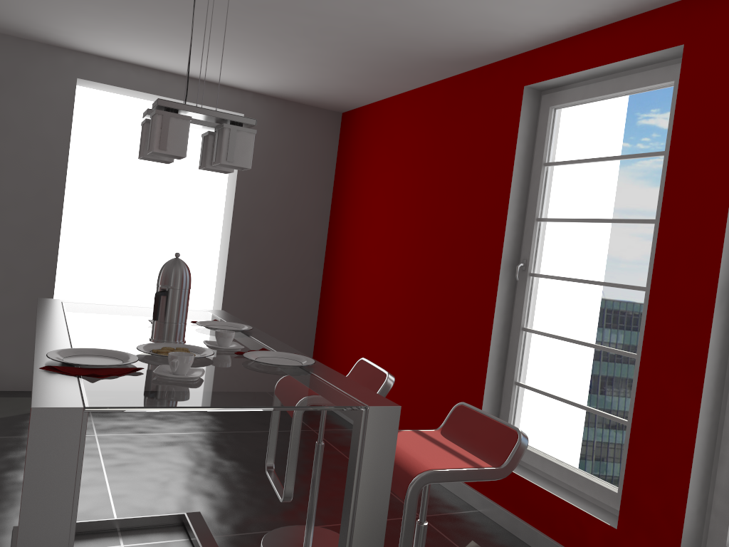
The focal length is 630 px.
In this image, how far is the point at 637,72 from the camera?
9.97 feet

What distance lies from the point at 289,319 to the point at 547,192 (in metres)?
2.92

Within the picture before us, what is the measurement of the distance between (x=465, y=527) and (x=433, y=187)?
2.16 metres

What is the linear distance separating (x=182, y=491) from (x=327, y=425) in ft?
5.55

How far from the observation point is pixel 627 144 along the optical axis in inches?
120

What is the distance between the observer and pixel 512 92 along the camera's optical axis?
12.0 feet

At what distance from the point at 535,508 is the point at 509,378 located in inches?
28.5

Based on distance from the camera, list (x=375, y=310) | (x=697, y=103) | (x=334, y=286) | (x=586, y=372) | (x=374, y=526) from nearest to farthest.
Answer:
(x=374, y=526)
(x=697, y=103)
(x=586, y=372)
(x=375, y=310)
(x=334, y=286)

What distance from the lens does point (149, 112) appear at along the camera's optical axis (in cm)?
201

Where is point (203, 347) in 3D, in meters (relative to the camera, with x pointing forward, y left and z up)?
(2.00, 0.51, -0.23)

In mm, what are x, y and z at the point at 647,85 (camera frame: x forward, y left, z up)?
(2954, -1324, 881)

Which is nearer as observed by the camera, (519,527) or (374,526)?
(374,526)

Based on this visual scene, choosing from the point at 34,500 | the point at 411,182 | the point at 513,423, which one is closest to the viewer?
the point at 34,500

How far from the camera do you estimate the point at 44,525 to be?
1.19 meters

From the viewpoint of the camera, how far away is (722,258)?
2.44 metres

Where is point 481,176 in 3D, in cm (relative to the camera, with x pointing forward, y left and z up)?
(384, -71, 59)

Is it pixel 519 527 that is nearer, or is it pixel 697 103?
pixel 697 103

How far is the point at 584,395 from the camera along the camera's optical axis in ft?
10.3

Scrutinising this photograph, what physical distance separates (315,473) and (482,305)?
1.46 meters

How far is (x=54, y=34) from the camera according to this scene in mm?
4399

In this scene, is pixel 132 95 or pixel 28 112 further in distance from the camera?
pixel 132 95

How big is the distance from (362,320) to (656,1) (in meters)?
3.07

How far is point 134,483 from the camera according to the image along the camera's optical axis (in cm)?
334
